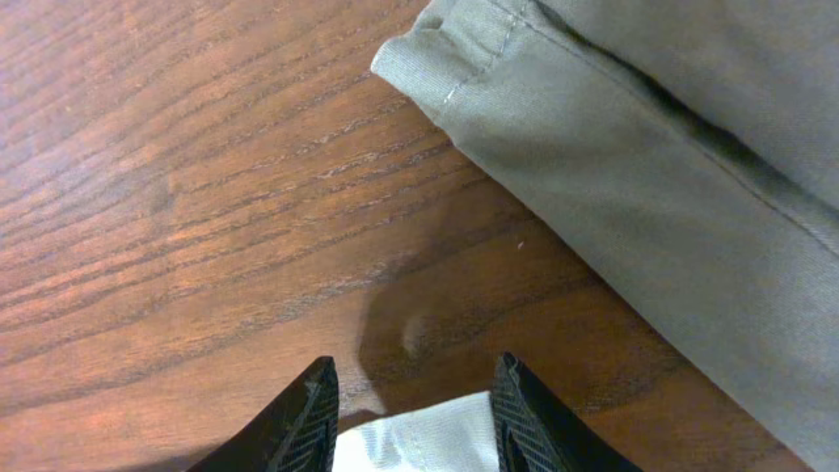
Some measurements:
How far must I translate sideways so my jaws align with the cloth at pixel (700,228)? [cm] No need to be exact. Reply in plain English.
To be in line with the cloth at pixel (700,228), the fingertips should slide 6 cm right.
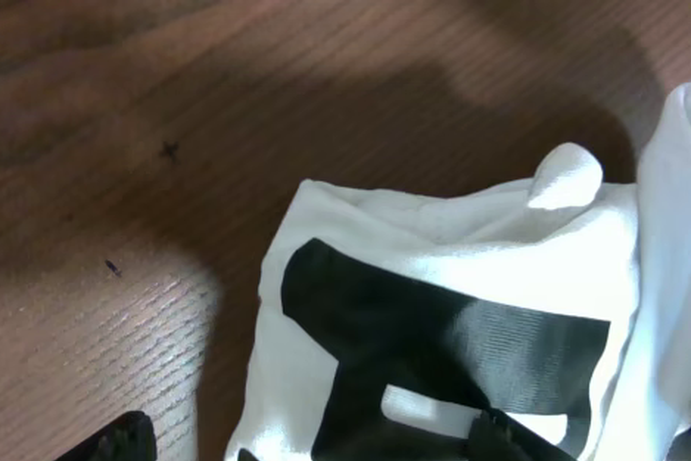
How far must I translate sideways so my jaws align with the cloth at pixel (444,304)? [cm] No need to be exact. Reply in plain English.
To be in line with the cloth, the fingertips should slide 3 cm right.
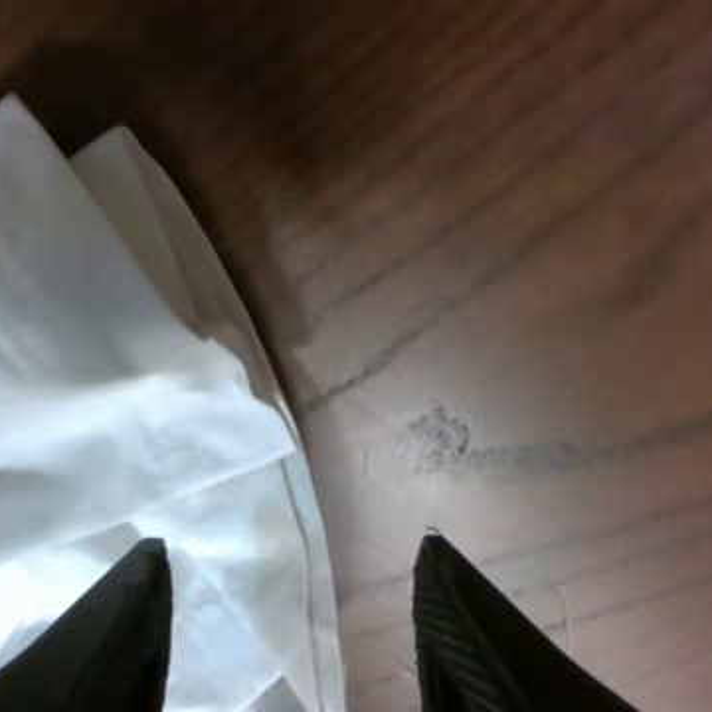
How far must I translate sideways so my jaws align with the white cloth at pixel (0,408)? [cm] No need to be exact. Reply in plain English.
To be in line with the white cloth, the fingertips should slide 6 cm left.
